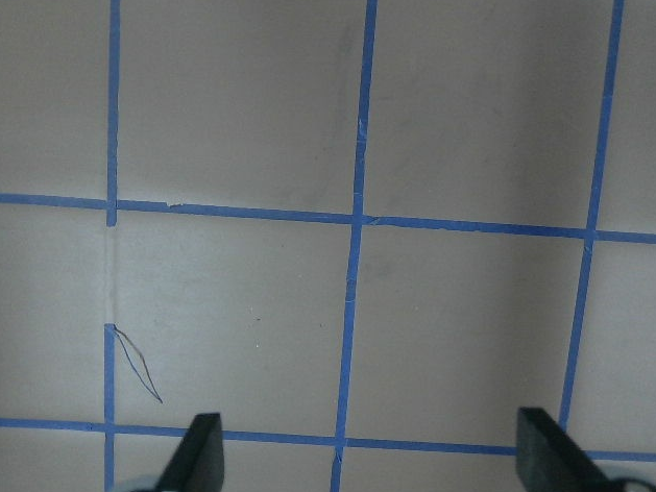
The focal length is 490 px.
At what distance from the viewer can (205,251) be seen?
1.622 feet

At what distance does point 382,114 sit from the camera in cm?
47.6

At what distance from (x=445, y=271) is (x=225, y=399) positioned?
0.881 feet

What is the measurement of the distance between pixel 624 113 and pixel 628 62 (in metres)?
0.05

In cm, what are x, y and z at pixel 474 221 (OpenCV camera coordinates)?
(14.8, -2.5, 49.1)

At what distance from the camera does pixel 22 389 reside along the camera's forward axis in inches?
20.26

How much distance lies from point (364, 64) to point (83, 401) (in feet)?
1.49

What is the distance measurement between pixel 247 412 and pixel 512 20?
477mm

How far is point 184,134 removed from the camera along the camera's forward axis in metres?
0.48

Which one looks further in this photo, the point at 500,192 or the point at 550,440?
the point at 500,192

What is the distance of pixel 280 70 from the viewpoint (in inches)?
18.51

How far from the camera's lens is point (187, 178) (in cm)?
48.4

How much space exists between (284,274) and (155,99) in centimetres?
21.3

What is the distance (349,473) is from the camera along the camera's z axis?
20.82 inches

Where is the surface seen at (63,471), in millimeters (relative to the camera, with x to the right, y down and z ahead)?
(-289, 247, 527)

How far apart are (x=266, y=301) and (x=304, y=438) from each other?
15.6 cm

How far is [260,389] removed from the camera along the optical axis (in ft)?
1.69

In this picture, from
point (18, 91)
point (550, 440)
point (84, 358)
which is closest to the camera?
point (550, 440)

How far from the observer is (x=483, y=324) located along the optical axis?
0.51 metres

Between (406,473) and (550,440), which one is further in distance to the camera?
(406,473)

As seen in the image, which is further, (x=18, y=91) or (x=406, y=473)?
(x=406, y=473)

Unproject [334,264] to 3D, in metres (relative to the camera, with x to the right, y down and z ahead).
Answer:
(0.006, 0.019, 0.497)

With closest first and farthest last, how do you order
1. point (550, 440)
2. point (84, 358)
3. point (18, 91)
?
point (550, 440) → point (18, 91) → point (84, 358)
